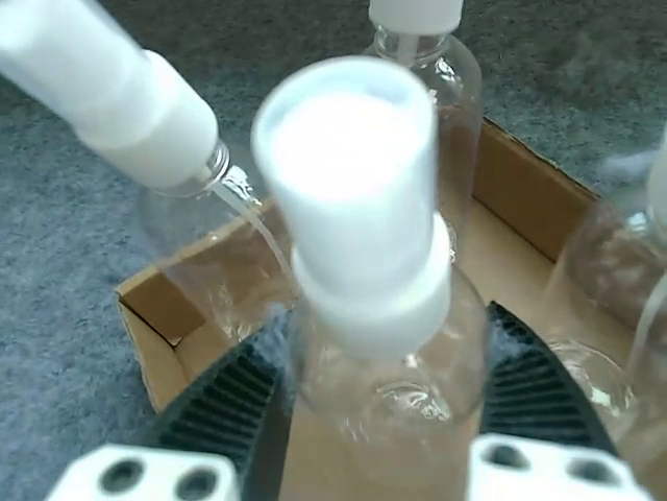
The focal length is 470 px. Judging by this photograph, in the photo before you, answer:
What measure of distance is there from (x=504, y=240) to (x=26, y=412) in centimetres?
21.1

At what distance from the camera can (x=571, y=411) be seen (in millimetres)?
85

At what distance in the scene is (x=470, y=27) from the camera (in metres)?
0.287

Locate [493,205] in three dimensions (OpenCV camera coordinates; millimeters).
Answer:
(70, -19, 205)

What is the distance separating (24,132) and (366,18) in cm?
23.2

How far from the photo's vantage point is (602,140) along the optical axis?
224mm

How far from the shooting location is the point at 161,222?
11.4cm

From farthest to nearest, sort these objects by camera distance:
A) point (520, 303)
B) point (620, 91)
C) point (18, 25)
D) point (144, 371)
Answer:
1. point (620, 91)
2. point (520, 303)
3. point (144, 371)
4. point (18, 25)

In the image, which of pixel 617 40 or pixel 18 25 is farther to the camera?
pixel 617 40

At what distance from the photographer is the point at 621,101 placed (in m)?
0.236

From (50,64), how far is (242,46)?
0.266 m

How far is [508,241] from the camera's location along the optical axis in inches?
7.89

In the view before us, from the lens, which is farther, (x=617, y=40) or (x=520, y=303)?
(x=617, y=40)

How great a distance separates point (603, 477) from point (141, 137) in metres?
0.096

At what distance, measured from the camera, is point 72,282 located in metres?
0.227

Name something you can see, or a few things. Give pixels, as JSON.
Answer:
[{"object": "clear bottle", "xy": [367, 314]}]

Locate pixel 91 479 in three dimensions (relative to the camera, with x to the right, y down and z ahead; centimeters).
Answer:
(-3.7, 3.5, 7.1)

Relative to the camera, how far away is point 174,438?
8.3cm
